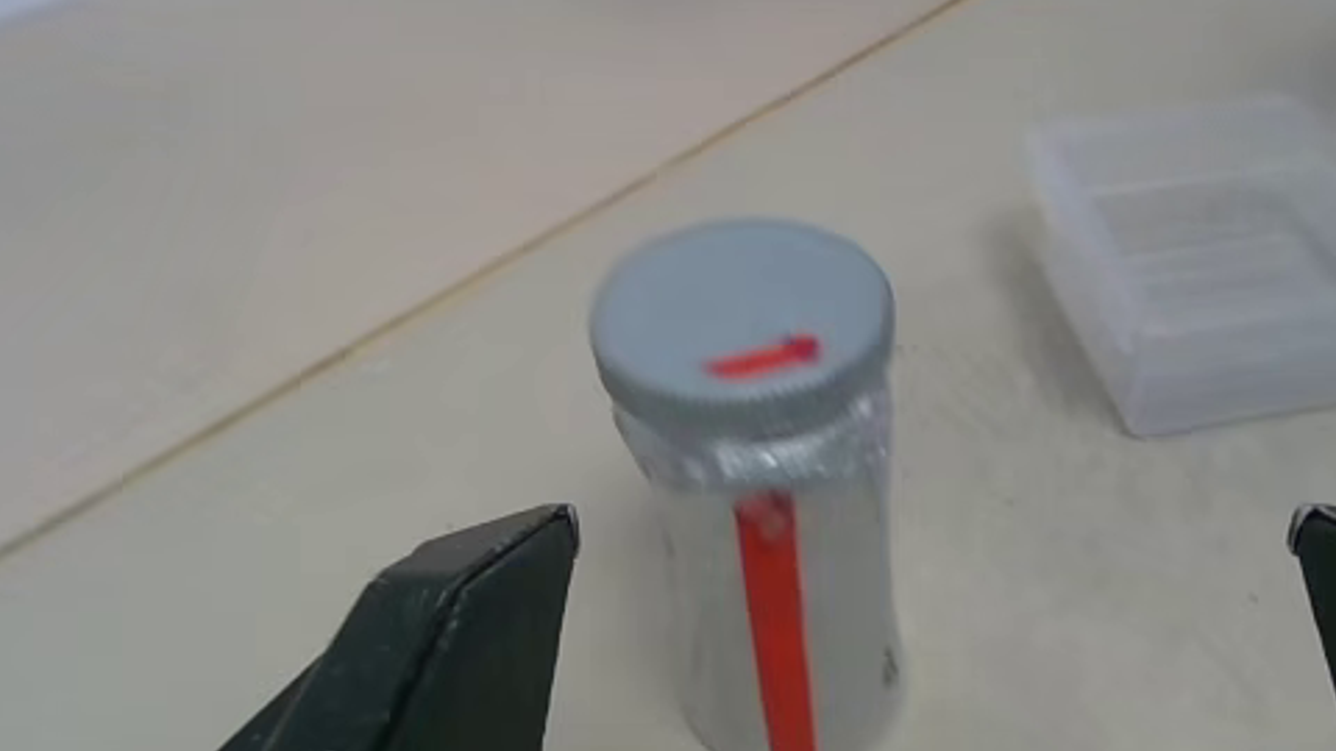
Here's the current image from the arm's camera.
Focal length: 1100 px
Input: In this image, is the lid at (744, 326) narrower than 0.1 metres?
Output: Yes
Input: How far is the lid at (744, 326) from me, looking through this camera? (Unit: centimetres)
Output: 16.9
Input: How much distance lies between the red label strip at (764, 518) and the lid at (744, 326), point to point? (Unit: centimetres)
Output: 3.1
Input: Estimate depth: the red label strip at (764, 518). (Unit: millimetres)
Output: 178
